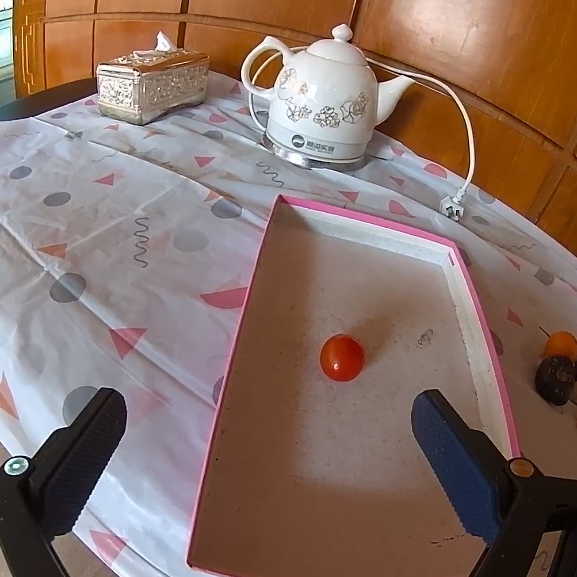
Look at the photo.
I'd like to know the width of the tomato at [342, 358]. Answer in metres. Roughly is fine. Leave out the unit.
0.03
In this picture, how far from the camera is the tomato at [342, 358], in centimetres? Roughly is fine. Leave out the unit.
21
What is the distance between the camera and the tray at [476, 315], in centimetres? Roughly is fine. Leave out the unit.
26
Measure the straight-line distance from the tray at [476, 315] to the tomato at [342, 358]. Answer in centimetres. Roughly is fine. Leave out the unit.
14
